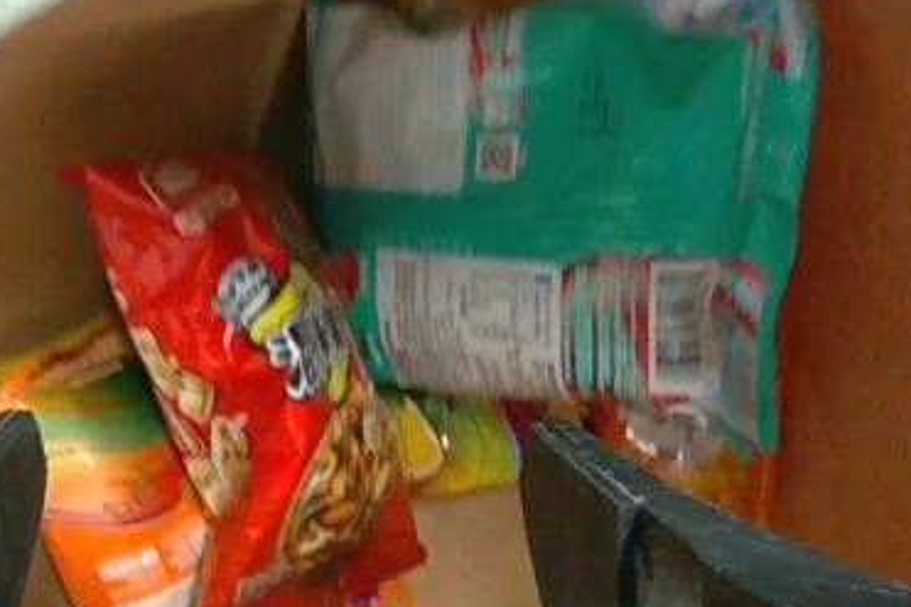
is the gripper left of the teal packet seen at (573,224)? Yes
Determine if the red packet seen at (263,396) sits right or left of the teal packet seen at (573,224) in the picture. Left
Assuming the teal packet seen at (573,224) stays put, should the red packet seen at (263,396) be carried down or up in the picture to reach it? Up
